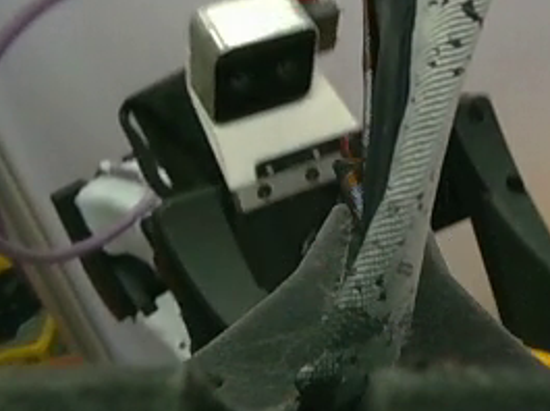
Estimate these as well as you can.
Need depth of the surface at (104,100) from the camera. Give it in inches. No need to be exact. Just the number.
32
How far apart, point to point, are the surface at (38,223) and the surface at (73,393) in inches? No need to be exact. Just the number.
32
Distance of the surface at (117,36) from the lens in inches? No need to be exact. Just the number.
30
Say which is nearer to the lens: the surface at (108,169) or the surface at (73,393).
surface at (73,393)
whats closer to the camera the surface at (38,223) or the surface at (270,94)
surface at (270,94)
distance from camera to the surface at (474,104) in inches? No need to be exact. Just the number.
13
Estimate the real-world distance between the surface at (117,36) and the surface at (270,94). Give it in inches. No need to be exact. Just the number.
19
